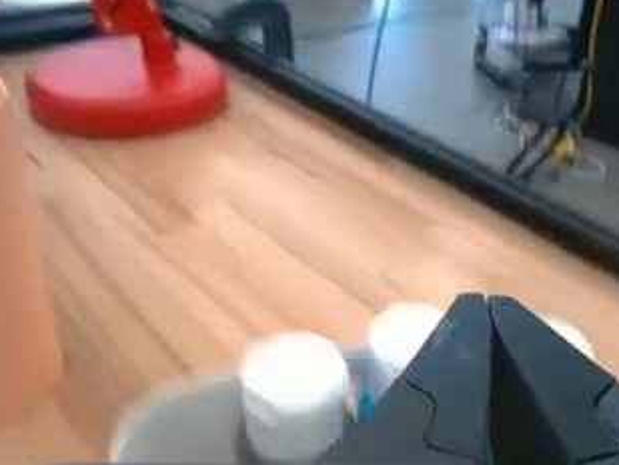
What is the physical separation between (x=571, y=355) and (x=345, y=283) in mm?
287

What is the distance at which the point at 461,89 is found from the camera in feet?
9.097

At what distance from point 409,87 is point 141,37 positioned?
2359 millimetres

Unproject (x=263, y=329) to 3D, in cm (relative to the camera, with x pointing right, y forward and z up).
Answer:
(-2.2, 33.4, -4.9)

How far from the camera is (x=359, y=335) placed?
1.080 ft

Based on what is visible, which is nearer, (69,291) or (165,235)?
(69,291)

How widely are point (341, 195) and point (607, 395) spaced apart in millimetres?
379

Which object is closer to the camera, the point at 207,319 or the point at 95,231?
the point at 207,319

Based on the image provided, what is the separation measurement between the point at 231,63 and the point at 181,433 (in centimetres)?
49.5

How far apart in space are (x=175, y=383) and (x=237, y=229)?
12.7 cm

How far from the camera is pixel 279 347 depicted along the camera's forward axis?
0.577 feet

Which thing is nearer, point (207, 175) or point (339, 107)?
point (207, 175)

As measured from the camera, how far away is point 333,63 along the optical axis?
9.833 ft

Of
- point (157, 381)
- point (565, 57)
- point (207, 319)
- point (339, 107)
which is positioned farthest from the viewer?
point (565, 57)

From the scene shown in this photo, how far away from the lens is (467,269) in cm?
37.2

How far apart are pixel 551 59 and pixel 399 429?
9.648 ft

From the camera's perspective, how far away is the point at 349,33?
11.003 feet

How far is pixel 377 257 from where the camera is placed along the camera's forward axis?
38.3cm

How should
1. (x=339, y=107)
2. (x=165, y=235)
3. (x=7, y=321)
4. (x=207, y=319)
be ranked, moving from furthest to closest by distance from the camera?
1. (x=339, y=107)
2. (x=165, y=235)
3. (x=207, y=319)
4. (x=7, y=321)

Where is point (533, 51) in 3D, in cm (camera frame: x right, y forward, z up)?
(98.1, 275.4, 80.0)

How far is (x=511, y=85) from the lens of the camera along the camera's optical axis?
2.745 m

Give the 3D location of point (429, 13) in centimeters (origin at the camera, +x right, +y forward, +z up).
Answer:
(69.0, 368.9, 125.1)

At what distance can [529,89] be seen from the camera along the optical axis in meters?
2.685
